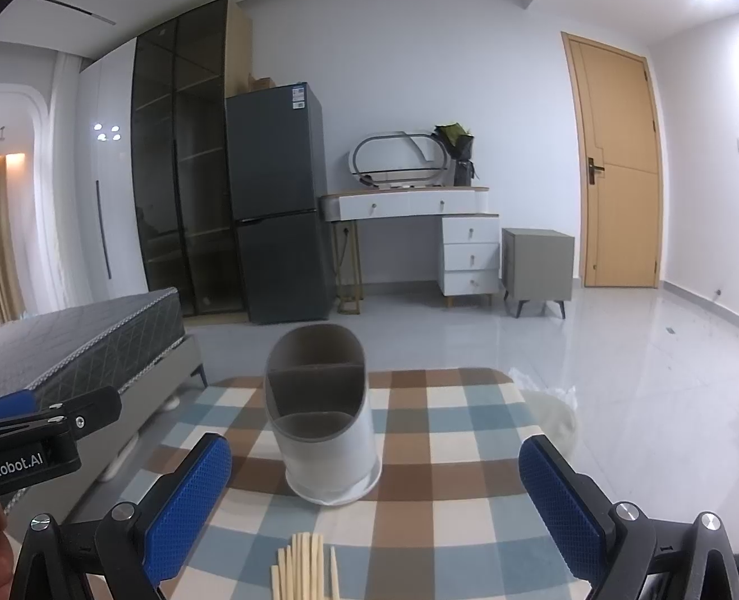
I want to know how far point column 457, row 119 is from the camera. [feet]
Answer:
7.0 ft
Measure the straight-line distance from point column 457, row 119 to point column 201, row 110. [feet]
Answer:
5.6 ft
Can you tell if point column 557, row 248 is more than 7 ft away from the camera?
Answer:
No
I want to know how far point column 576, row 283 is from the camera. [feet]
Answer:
7.9 ft
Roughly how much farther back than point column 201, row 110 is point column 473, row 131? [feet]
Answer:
1.2 ft
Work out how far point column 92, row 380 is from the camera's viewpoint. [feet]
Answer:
2.3 ft
